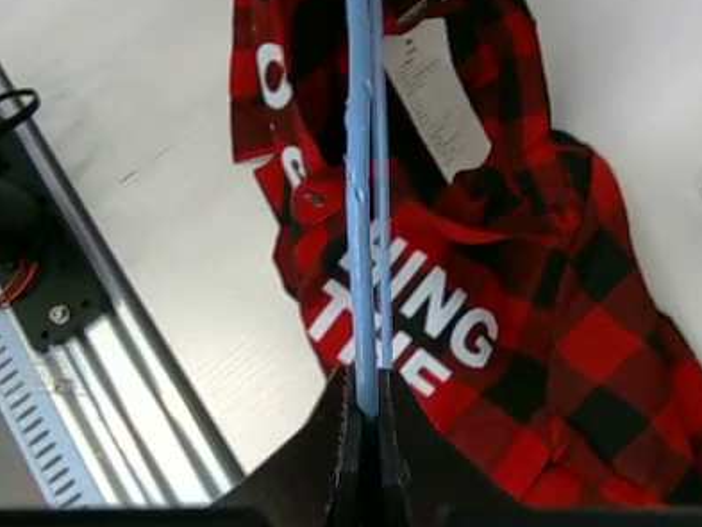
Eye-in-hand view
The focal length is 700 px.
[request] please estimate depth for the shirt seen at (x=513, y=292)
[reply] Roughly 44.0 centimetres.
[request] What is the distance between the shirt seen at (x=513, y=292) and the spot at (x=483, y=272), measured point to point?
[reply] Roughly 2.7 centimetres.
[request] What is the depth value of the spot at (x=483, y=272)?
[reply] Roughly 43.0 centimetres.
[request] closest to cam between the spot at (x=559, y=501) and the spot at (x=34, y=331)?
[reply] The spot at (x=559, y=501).
